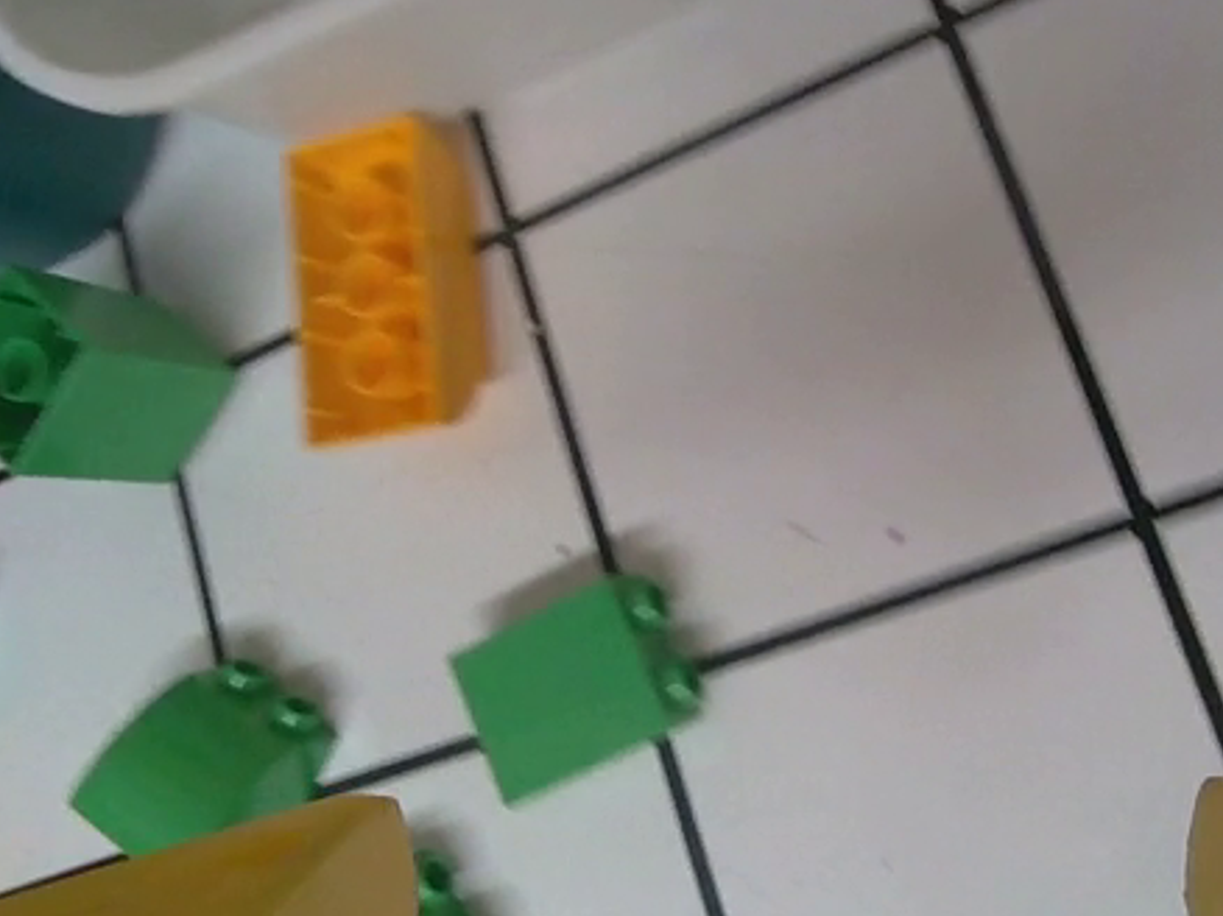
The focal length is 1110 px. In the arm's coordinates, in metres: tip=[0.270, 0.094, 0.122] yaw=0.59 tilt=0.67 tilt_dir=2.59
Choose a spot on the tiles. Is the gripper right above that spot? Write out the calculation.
Tiles: at (799, 361)
Going straight down, the gripper lands at: (985, 713)
Gap right in the picture ≈ -0.033 m
Gap up in the picture ≈ 0.066 m
Picture right, in the arm's axes = (cos(yaw), sin(yaw)) = (cos(0.59), sin(0.59)) = (0.831, 0.556)
Picture up, in the arm's axes = (-sin(yaw), cos(yaw)) = (-0.556, 0.831)
Move = gap right × picture right + gap up × picture up = -0.033 × (0.831, 0.556) + 0.066 × (-0.556, 0.831) = (-0.064, 0.036) m
Goal = tip + move = (0.270, 0.094) + (-0.064, 0.036) = (0.206, 0.130) m
Distance to move = √((-0.064)² + 0.036²) = 0.073 m
Lined up (within 0.02 m)? 0.073 ≥ 0.02, so no
